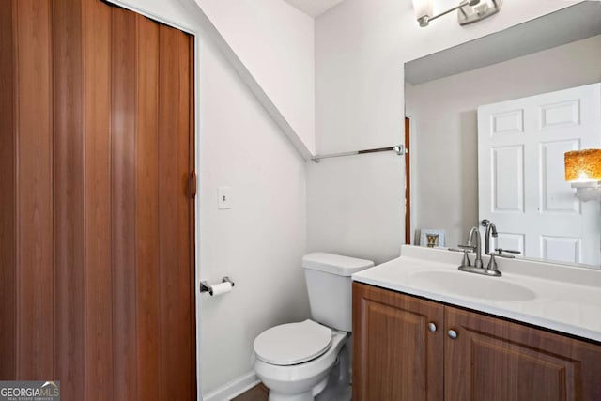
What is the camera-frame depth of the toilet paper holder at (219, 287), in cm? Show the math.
Edges: (199, 290), (234, 283)
True span across the view ~ 19.2 cm
Span in the image = sqrt((234 - 199)**2 + (290 - 283)**2) = 36 px
Focal length ~ 280 px
Depth = focal length * true span / span in the image = 280 * 19.2 / 36 = 149.3 cm
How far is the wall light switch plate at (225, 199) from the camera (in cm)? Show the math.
Edges: (223, 186), (224, 209)
True span across the view ~ 13.0 cm
Span in the image = sqrt((224 - 223)**2 + (209 - 186)**2) = 23 px
Depth = focal length * true span / span in the image = 280 * 13.0 / 23 = 158.3 cm
